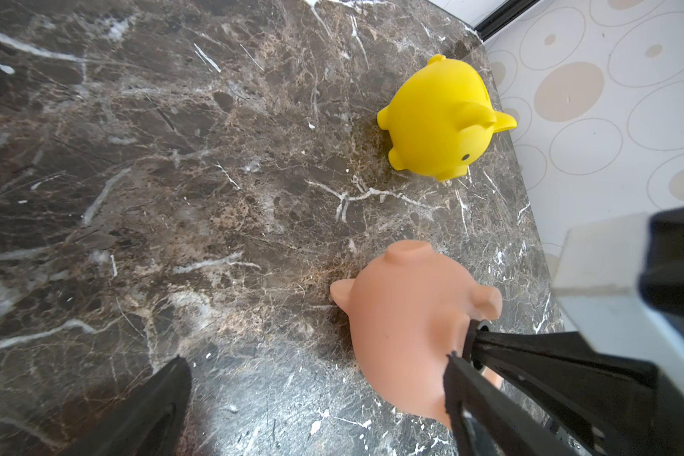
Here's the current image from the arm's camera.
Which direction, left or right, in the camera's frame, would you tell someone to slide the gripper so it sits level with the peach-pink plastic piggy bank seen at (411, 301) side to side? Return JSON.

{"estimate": "right"}

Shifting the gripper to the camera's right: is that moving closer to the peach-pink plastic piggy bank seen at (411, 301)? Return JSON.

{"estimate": "yes"}

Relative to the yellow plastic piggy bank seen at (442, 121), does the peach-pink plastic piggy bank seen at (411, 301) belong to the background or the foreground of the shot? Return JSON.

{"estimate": "the foreground"}

